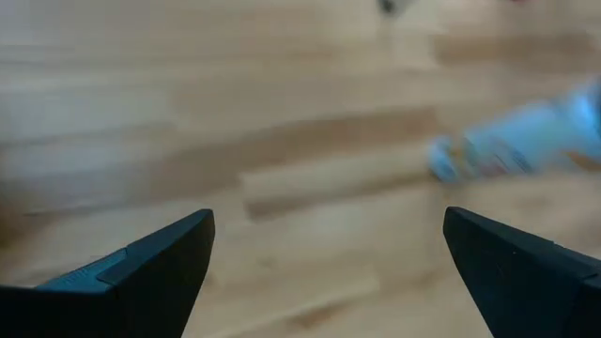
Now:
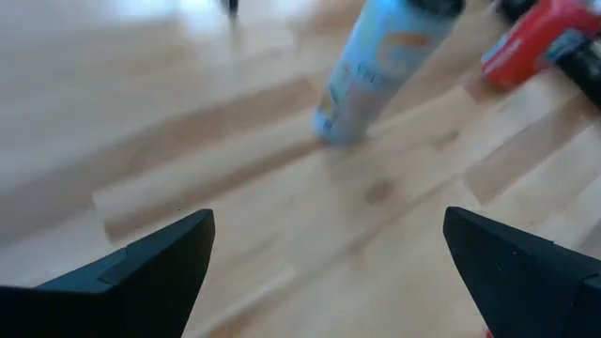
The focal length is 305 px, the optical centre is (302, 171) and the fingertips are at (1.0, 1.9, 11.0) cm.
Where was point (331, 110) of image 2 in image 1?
[459, 162]
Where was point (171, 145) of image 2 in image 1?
[306, 146]
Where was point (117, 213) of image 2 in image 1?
[256, 197]
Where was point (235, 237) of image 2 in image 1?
[338, 242]
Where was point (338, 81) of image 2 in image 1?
[483, 145]
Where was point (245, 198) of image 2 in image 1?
[354, 212]
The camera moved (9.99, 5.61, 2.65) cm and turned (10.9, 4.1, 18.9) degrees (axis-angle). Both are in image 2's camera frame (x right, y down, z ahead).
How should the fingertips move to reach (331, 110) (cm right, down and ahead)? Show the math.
In image 1: (459, 162)
Lens distortion: small
Corrected for the turn = (459, 162) rotated by (-10.9, -4.1, -18.9) degrees = (431, 173)
Disparity in x = 431 - 331 = 100 px
Pixels from centre = 431 - 302 = 129 px
Depth = (focal length * move right - pixels from centre * move ahead) / disparity = (305 * 9.99 - 129 * 2.65) / 100 = (3046.95 - 341.85) / 100 = 2705.1 / 100 = 27.1 cm
Right of the camera = (x - centre x) * depth / focal length = (331 - 302) * 27.1 / 305 = 2.6 cm
Down from the camera = (y - centre y) * depth / focal length = (110 - 171) * 27.1 / 305 = -5.4 cm
Offset = (right, down, depth) - fingertips = (2.6, -5.4, 27.1) - (1.0, 1.9, 11.0) = (1.6, -7.3, 16.1) cm
Would the fingertips close on that exact spot? no
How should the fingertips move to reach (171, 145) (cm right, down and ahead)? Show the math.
In image 1: (306, 146)
Lens distortion: small
Corrected for the turn = (306, 146) rotated by (-10.9, -4.1, -18.9) degrees = (286, 207)
Disparity in x = 286 - 171 = 115 px
Pixels from centre = 286 - 302 = -16 px
Depth = (focal length * move right - pixels from centre * move ahead) / disparity = (305 * 9.99 - (-16) * 2.65) / 115 = (3046.95 - (-42.4)) / 115 = 3089.35 / 115 = 26.9 cm
Right of the camera = (x - centre x) * depth / focal length = (171 - 302) * 26.9 / 305 = -11.6 cm
Down from the camera = (y - centre y) * depth / focal length = (145 - 171) * 26.9 / 305 = -2.3 cm
Offset = (right, down, depth) - fingertips = (-11.6, -2.3, 26.9) - (1.0, 1.9, 11.0) = (-12.6, -4.2, 15.9) cm
Would the fingertips close on that exact spot? no
